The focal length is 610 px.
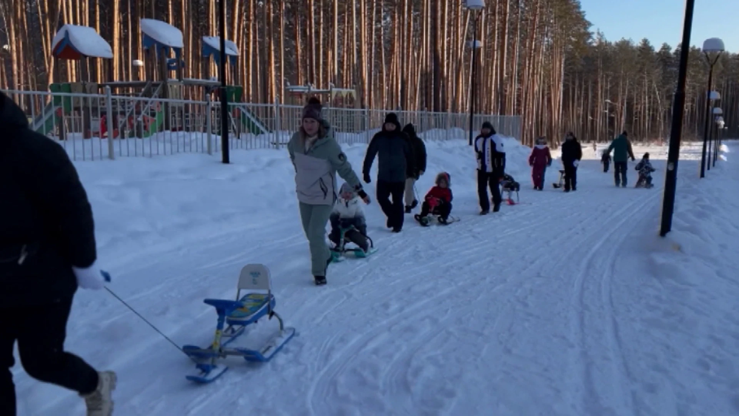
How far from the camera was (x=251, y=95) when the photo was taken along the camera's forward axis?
29922mm

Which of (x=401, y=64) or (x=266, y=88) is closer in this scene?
(x=266, y=88)

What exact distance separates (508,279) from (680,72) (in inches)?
158

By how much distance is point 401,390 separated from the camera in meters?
3.67

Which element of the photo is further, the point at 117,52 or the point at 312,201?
the point at 117,52

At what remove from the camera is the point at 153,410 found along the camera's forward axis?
344 centimetres

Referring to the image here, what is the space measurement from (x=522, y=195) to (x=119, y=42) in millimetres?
19655

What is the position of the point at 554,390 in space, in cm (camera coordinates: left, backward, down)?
(-111, -363, 109)

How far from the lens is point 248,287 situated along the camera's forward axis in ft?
15.3

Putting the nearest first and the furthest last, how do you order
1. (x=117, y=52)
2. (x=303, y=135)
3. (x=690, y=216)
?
(x=303, y=135) < (x=690, y=216) < (x=117, y=52)

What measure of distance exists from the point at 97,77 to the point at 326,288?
858 inches

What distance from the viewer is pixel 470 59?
40531mm

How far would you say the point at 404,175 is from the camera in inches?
380

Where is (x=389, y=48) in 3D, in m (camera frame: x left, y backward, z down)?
(-1.32, -40.31, -10.63)

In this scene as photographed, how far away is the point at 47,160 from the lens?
2.44 metres

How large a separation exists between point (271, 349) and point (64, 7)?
27336mm

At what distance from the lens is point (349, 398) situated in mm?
3561

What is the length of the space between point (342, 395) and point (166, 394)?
1069 mm

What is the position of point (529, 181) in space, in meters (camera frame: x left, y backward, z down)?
(-5.53, -20.86, -0.92)

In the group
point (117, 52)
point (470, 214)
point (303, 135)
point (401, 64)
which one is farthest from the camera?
point (401, 64)

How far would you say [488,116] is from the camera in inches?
1145

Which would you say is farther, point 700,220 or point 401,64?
point 401,64

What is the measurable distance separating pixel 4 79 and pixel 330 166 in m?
33.0
